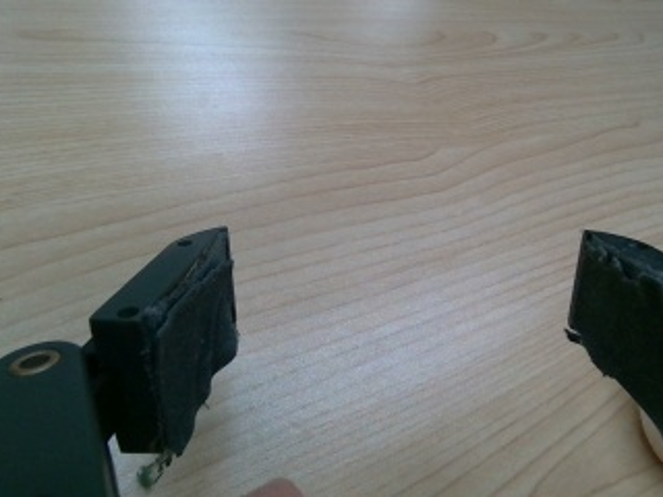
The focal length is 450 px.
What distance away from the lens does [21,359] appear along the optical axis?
65 millimetres

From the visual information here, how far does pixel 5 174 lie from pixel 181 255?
98 millimetres

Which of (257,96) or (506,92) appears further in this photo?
(506,92)

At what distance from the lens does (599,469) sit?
12.7cm

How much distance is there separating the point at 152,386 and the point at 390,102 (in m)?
0.18

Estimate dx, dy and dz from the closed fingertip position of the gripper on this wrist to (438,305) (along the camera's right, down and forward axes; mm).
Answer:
(19, 12, 37)

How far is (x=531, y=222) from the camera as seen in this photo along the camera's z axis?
0.18 meters

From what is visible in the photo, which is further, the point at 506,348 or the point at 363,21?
the point at 363,21

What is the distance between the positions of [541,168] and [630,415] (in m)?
0.12

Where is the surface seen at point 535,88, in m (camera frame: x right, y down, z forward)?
(0.119, -0.094, 0.255)

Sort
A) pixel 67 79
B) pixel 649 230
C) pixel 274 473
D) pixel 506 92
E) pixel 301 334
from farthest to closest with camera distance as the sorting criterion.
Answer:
1. pixel 506 92
2. pixel 649 230
3. pixel 67 79
4. pixel 301 334
5. pixel 274 473

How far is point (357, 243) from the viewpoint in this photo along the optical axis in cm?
15.8

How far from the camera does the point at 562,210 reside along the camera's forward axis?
194 mm

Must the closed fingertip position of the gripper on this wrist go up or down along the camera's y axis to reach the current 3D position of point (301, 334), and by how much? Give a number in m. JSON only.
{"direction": "down", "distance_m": 0.018}

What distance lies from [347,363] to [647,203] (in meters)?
0.18

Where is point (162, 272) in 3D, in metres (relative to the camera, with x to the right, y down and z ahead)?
(-0.028, 0.004, 0.078)

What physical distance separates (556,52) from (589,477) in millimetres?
270

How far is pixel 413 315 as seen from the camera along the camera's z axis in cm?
14.5

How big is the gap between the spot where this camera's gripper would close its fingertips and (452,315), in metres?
0.04

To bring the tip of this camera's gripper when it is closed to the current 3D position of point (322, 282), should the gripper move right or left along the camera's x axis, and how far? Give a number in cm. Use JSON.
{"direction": "left", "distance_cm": 1.9}

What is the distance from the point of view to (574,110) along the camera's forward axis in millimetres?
250

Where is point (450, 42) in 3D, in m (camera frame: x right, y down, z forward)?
(0.071, -0.123, 0.264)

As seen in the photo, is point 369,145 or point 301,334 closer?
point 301,334

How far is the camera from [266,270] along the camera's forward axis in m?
0.14

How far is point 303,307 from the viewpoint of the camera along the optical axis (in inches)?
5.45

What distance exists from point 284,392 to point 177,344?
5.7 cm

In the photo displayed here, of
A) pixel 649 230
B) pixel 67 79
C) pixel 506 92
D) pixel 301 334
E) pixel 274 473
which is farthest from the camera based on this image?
pixel 506 92
